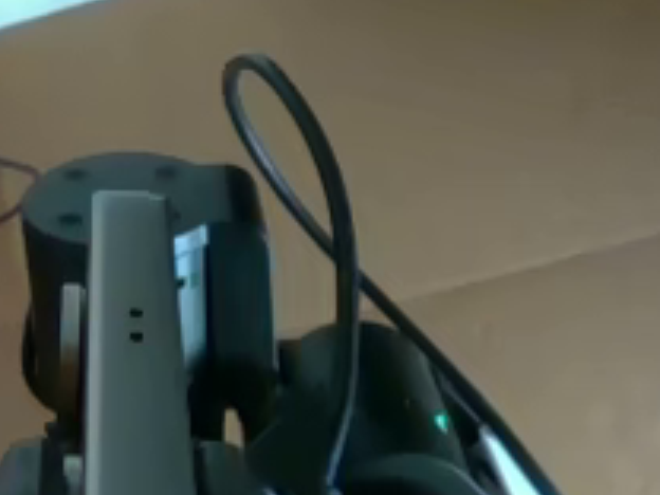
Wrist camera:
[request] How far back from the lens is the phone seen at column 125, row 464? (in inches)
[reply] Roughly 3.3 in
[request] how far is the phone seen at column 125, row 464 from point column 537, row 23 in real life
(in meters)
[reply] Roughly 1.060 m
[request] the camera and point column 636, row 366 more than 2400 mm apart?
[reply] No
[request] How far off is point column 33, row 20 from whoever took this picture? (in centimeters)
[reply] Roughly 112.7 cm
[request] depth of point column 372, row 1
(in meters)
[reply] Roughly 1.098 m
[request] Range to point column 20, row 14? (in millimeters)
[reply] Roughly 1116 mm
